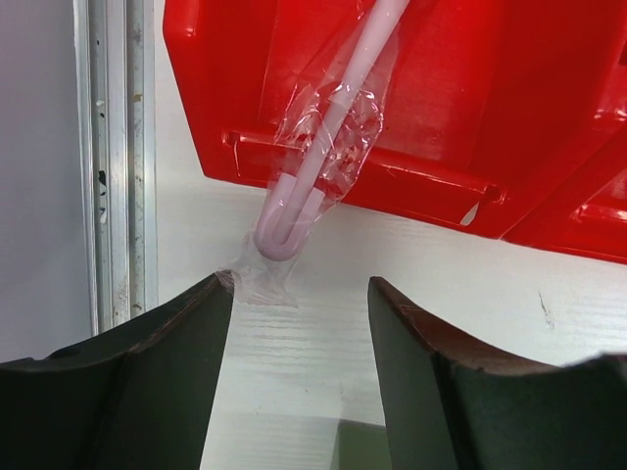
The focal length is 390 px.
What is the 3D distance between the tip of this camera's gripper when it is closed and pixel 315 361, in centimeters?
6.7

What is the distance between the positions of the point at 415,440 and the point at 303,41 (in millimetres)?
158

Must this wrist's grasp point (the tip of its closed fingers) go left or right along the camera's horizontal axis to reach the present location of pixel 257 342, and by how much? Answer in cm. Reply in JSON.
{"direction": "left", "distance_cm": 2.3}

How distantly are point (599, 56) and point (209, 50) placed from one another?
0.10 metres

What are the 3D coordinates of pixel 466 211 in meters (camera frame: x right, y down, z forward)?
(0.058, -0.011, 0.142)

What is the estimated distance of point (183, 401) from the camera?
9.7 centimetres

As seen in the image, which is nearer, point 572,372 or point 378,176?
point 572,372

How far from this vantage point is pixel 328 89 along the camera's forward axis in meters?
0.13

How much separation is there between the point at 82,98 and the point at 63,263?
0.09 meters

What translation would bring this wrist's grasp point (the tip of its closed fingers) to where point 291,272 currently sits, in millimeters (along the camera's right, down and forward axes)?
(-5, -1, 40)

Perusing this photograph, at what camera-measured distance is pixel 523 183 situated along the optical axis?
12.4 centimetres

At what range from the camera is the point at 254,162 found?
0.462 ft

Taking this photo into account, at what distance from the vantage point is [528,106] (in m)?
0.13

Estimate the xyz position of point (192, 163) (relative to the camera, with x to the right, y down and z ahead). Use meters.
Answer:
(-0.057, -0.036, 0.183)

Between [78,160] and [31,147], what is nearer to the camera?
[31,147]

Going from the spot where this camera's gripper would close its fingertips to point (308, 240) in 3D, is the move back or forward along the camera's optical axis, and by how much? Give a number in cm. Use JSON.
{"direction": "forward", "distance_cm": 3.6}

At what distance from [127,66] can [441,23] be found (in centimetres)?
15.5

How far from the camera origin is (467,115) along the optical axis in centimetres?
16.8

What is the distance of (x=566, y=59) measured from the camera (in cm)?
11.0

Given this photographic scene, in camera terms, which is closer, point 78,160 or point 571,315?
point 571,315

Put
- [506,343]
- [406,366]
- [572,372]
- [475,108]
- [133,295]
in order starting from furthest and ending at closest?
[133,295]
[506,343]
[475,108]
[406,366]
[572,372]

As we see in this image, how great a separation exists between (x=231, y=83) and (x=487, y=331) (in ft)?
0.53

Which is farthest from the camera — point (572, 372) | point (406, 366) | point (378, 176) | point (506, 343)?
point (506, 343)

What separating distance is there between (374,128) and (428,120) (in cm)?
4.9

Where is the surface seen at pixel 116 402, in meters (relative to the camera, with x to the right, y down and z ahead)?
(-0.033, 0.028, 0.064)

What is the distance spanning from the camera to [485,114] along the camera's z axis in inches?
6.50

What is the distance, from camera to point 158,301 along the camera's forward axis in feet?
0.66
